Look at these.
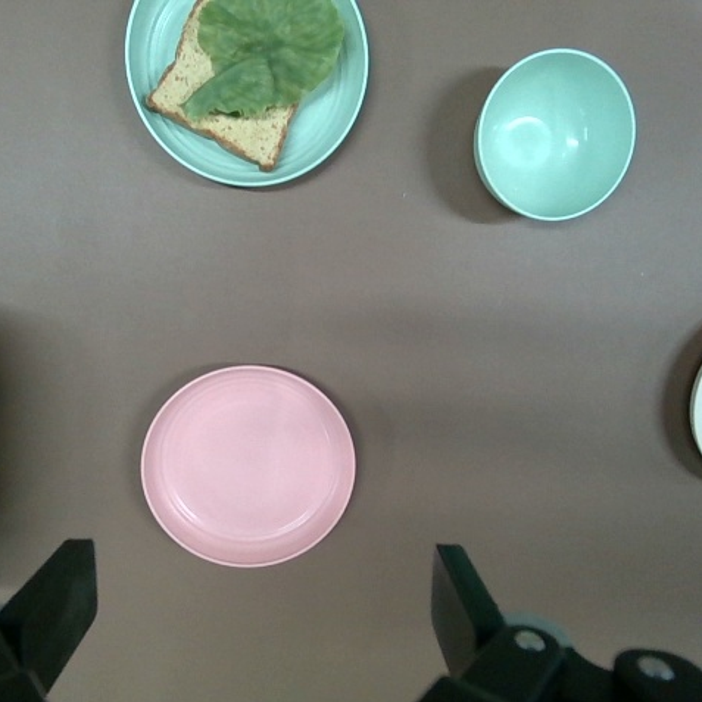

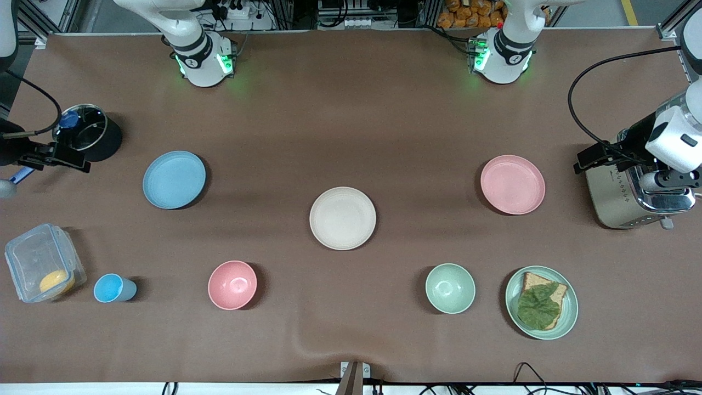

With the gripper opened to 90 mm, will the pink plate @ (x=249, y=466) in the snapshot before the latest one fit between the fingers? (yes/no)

no

